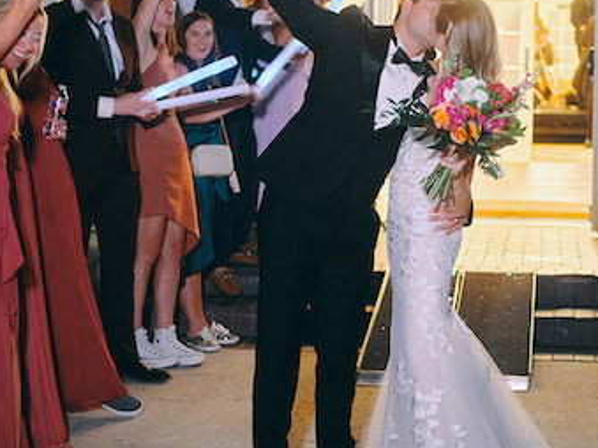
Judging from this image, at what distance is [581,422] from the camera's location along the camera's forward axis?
4.84 metres

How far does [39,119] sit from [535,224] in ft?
15.1

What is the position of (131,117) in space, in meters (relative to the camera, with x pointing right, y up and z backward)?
(-0.75, 0.48, -5.34)

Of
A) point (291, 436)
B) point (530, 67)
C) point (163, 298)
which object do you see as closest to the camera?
point (291, 436)

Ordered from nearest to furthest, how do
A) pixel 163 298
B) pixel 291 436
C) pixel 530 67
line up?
pixel 291 436 < pixel 163 298 < pixel 530 67

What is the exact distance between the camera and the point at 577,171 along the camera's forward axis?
11509 mm

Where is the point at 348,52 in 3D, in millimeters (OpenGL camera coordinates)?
(155, 541, -3663)

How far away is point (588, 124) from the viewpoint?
47.7 ft

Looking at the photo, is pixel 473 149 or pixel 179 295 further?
pixel 179 295

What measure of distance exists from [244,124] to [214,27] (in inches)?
26.6

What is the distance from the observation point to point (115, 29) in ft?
17.2

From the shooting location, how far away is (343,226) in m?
3.80

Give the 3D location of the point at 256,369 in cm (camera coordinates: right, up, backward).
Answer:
(-13, -47, -382)

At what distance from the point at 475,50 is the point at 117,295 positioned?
2.34 m

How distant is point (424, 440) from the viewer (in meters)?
3.64

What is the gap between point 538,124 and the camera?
1461cm

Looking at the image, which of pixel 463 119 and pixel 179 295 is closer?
pixel 463 119

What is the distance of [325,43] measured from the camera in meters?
3.66

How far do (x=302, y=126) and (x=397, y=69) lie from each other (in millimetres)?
355

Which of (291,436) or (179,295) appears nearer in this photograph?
(291,436)

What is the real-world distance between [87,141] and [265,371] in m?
1.74

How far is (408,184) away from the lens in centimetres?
375

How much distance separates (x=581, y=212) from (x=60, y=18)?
4947 millimetres
